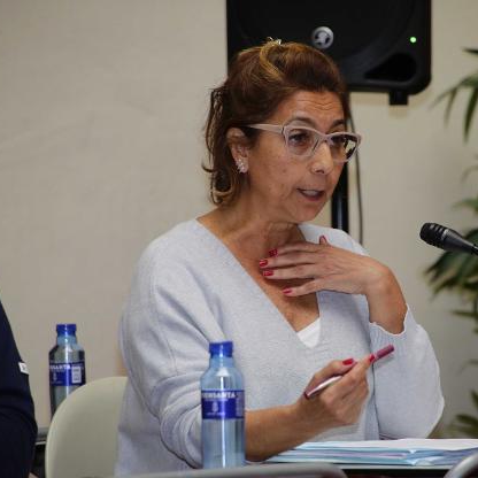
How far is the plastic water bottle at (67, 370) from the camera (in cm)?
745.0
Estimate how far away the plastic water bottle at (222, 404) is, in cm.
618.7
